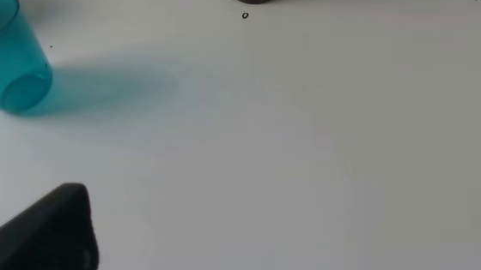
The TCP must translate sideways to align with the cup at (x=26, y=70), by 19 cm left.
